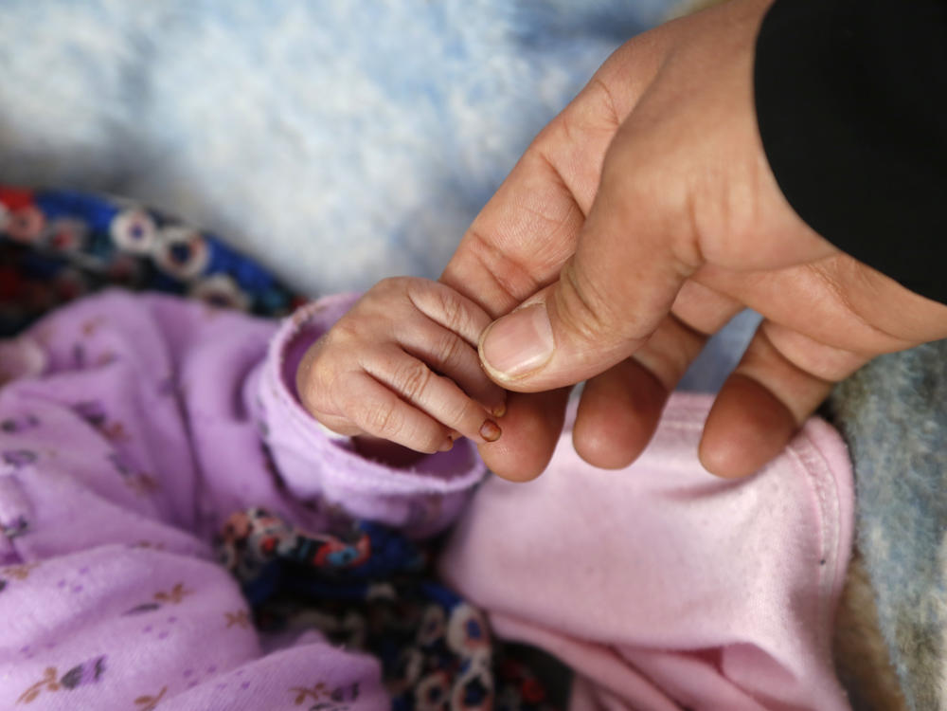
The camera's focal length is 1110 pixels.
The purple sleeve seen at (333,454) is how far from point (188,487) (centimeters)? Digits only.
4.7
Ranking point (188,487) and point (749,227) by distance from the camera, which comes out farther?
point (188,487)
How far is the purple sleeve seen at (333,454) from me, looking through this camera (centimeters)? Digits only.
20.7
Distance of point (194,428) from the lens (centimeters)? Digits only.
24.2
How far away from the viewer does point (327,113) sit (centimeters)? Digits only.
25.5
